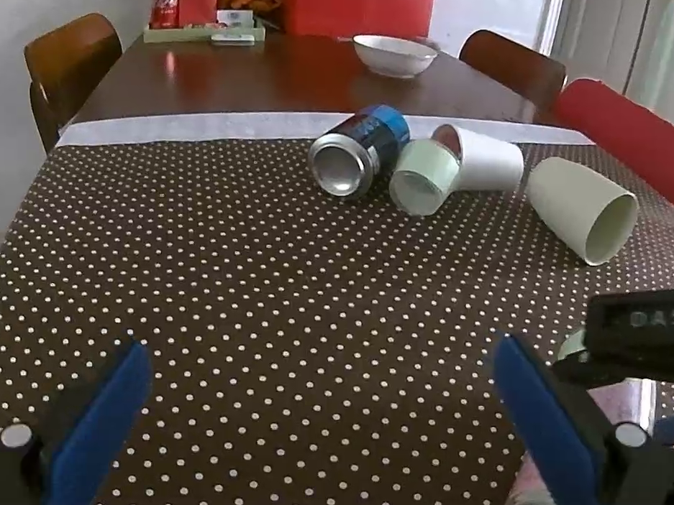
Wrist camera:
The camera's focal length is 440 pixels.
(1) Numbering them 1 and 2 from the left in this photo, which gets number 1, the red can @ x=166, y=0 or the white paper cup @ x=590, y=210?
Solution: The red can.
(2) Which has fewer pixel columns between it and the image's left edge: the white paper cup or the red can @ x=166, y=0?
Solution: The red can.
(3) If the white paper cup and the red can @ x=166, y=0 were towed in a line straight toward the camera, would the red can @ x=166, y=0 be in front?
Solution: No.
